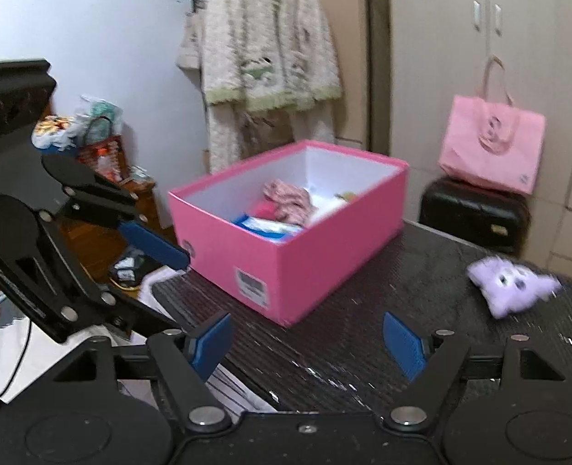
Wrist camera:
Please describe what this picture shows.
A black gripper with blue pads is seen in a room near an open pink box of small items on a dark surface, with a lilac plush-like object, a pink bag on a black case, hanging pale garments and pale cabinet doors beyond.
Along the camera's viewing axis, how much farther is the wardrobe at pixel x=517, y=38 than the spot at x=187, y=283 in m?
0.316
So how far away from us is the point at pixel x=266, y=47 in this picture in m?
1.065
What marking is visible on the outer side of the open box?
There is a pale rectangular label with dark printing on it.
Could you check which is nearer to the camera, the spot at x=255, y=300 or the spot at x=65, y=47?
spot at x=255, y=300
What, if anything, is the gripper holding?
Nothing
